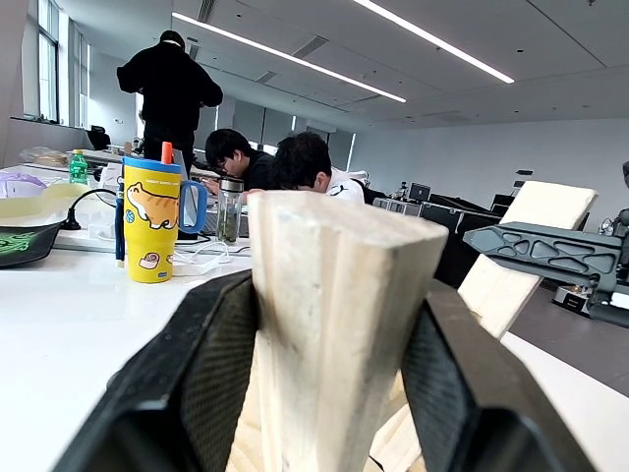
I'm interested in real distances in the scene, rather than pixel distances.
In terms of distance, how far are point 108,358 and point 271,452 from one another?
0.980 ft

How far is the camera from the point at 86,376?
287 millimetres

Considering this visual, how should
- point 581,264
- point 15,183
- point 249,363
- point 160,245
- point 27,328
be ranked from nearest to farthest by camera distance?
1. point 249,363
2. point 581,264
3. point 27,328
4. point 160,245
5. point 15,183

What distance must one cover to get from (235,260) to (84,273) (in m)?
0.273

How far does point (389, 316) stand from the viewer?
65mm

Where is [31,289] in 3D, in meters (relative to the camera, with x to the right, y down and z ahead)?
(-0.406, 0.045, 0.415)

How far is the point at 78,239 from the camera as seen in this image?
0.604 m

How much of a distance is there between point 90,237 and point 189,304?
72.1 cm

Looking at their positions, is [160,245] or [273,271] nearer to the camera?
[273,271]

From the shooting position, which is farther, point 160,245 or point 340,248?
point 160,245

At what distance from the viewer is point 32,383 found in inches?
10.42

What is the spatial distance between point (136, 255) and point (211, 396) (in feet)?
1.695

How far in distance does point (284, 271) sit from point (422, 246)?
33 mm

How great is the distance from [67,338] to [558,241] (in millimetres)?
457

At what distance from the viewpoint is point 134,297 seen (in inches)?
17.76

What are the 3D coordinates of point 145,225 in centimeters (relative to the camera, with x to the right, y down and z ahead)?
(-28.4, -5.2, 48.3)

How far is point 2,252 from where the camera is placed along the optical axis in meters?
0.491

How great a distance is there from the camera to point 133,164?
0.465m

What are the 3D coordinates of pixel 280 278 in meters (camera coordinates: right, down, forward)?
(-0.010, 0.005, 0.075)

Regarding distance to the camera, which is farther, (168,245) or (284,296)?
(168,245)

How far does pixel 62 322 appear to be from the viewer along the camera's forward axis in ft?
1.176

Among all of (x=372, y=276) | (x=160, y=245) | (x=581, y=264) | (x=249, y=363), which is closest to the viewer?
(x=372, y=276)

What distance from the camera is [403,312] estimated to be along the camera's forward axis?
6.8cm
